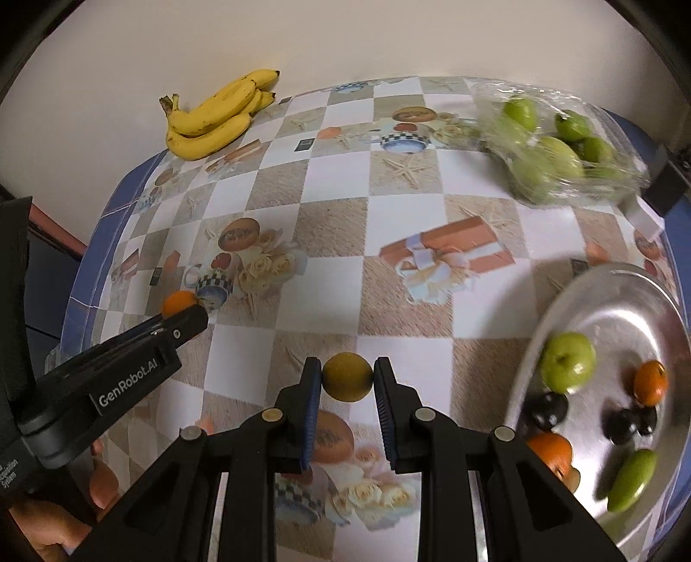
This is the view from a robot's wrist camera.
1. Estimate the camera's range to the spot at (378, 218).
about 211 mm
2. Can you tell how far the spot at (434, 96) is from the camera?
about 253 mm
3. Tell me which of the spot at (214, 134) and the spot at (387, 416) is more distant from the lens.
the spot at (214, 134)
